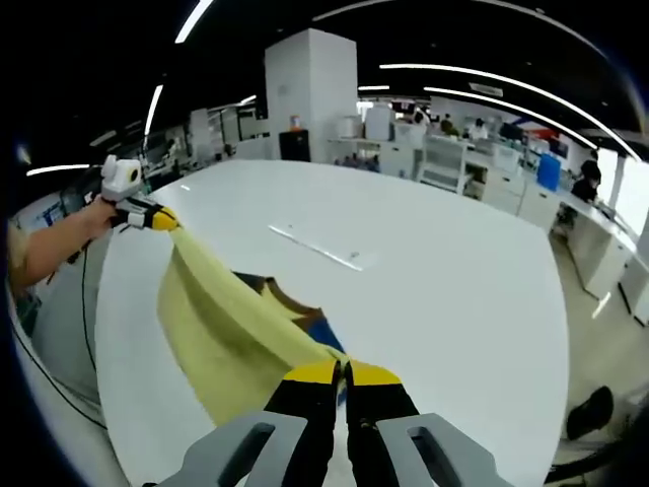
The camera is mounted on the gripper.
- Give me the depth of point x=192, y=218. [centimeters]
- About 66.5cm
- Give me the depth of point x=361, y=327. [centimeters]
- About 26.7cm
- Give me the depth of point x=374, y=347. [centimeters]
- About 24.1cm
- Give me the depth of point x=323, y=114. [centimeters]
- About 235.6cm
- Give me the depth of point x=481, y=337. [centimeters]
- About 22.1cm
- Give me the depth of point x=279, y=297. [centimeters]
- About 31.6cm
